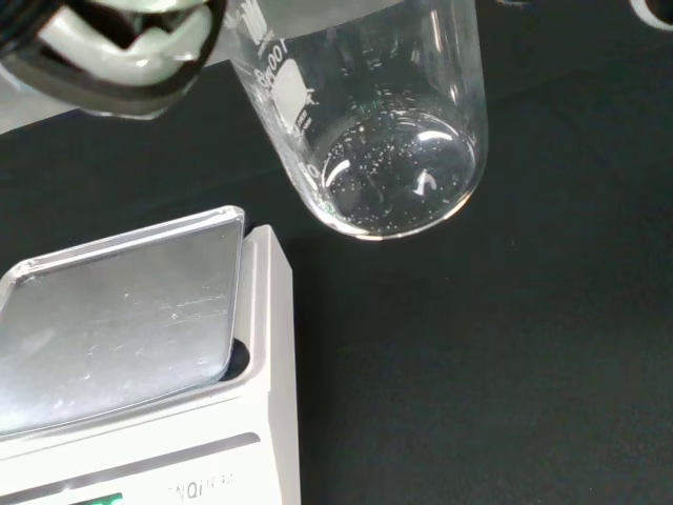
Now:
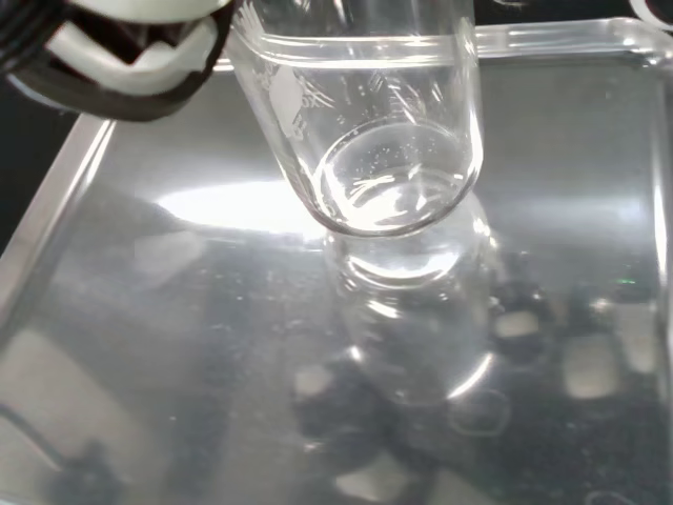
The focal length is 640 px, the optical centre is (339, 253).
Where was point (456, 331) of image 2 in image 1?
[159, 328]
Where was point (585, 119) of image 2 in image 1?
[215, 244]
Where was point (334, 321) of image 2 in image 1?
[111, 340]
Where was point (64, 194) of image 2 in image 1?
out of view
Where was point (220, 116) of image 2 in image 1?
[60, 280]
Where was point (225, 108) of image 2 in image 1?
[63, 277]
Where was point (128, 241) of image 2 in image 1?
[18, 340]
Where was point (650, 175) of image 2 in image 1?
[234, 257]
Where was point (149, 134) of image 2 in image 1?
[26, 296]
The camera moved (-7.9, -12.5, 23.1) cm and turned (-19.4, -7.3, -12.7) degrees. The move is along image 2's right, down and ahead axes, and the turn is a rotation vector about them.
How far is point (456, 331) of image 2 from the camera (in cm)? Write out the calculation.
Same point in image 1: (159, 328)
Lens distortion: small
Corrected for the turn = (159, 328) rotated by (19.4, 7.3, 12.7) degrees = (253, 78)
Disparity in y = 78 − 331 = -253 px
Pixels from centre = 78 − 253 = -175 px
Depth = (focal length × move down − pixels from centre × move ahead) ÷ disparity = (640 × (-12.5) − (-175) × 23.1) ÷ (-253) = (-8000 − (-4042.5)) ÷ (-253) = -3957.5 ÷ (-253) = 15.6 cm
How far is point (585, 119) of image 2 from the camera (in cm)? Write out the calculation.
Same point in image 1: (215, 244)
Lens distortion: small
Corrected for the turn = (215, 244) rotated by (19.4, 7.3, 12.7) degrees = (323, 1)
Disparity in x = 323 − 585 = -262 px
Pixels from centre = 323 − 339 = -16 px
Depth = (focal length × move right − pixels from centre × move ahead) ÷ disparity = (640 × (-7.9) − (-16) × 23.1) ÷ (-262) = (-5056 − (-369.6)) ÷ (-262) = -4686.4 ÷ (-262) = 17.9 cm
